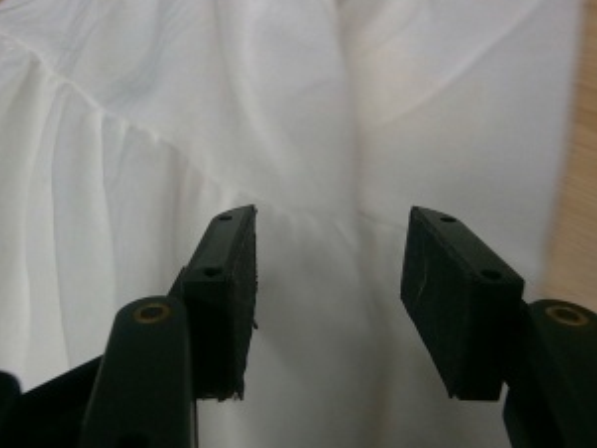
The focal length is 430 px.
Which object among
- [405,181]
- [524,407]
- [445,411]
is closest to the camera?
[524,407]

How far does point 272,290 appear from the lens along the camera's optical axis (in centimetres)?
13.7

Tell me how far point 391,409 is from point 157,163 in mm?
120

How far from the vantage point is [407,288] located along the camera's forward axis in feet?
0.33

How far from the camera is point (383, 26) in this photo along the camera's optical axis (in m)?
0.19

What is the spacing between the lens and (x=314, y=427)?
12.7 centimetres

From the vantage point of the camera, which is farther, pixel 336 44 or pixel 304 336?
pixel 336 44

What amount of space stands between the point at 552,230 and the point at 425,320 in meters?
0.08

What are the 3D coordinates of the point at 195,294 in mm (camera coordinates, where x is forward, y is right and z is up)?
(74, -18, -12)

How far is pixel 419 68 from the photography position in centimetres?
17.8

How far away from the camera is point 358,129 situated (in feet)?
0.55

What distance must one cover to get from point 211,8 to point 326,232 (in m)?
0.13

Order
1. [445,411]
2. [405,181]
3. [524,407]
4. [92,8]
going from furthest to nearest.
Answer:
[92,8], [405,181], [445,411], [524,407]

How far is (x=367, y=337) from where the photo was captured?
0.13 metres

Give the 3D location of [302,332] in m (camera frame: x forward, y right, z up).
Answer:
(0.136, 0.001, -0.034)

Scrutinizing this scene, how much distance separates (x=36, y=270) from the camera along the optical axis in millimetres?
159

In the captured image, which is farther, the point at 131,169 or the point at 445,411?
the point at 131,169

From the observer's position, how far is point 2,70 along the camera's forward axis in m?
0.20

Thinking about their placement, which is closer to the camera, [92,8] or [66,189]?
[66,189]

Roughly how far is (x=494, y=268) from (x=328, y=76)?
4.91 inches

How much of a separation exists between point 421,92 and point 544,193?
0.197 feet

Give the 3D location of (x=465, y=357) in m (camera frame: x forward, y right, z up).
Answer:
(0.073, 0.028, -0.023)

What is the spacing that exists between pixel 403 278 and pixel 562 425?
5.3cm
